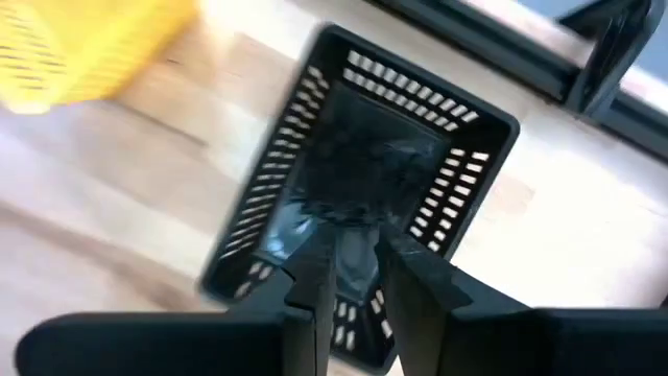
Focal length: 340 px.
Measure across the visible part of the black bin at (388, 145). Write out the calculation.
Physical size ≈ 11.2 cm
Opposite edges: (261, 155), (454, 251)
Apparent size = √((454 - 261)² + (251 - 155)²) = 216 px
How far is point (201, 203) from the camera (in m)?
0.230
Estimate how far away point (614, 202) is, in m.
0.226
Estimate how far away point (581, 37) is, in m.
0.213
